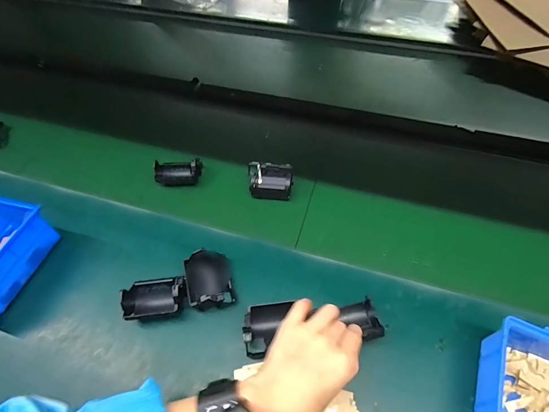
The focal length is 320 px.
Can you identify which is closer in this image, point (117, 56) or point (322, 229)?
point (322, 229)

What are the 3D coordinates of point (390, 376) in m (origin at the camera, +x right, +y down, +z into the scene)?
(0.130, 0.191, 0.357)

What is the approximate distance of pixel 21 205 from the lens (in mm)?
468

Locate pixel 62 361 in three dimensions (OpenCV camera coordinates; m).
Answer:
(-0.246, 0.181, 0.381)

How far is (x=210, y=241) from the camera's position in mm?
456

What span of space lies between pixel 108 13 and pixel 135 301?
2.704ft

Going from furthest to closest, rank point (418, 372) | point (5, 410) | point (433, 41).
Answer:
point (433, 41) > point (418, 372) > point (5, 410)

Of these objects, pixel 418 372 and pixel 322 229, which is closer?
pixel 418 372

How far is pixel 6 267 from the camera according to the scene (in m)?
0.402

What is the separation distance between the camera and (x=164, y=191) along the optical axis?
21.08 inches

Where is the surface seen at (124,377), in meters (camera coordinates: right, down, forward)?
(-0.168, 0.192, 0.366)

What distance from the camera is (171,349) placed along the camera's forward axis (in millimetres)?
383

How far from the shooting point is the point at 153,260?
0.464 m

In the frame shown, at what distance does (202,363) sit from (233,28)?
0.947 m

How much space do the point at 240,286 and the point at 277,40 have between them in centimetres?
84.6

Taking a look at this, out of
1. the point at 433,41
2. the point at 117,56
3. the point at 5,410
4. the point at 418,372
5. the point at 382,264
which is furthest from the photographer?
the point at 117,56

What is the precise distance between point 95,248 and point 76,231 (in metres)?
0.036

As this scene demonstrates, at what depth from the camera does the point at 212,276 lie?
1.361ft

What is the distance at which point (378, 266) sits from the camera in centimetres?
45.0

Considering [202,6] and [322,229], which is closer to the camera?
[322,229]

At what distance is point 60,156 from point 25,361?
0.379 metres

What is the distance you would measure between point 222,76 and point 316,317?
0.903 m

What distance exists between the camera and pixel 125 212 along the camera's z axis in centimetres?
46.1
